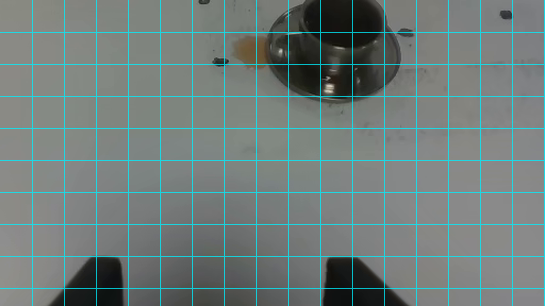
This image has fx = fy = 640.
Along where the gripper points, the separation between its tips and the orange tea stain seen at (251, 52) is 13.4 inches.
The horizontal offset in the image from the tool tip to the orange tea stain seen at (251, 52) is 1.1 inches to the right.
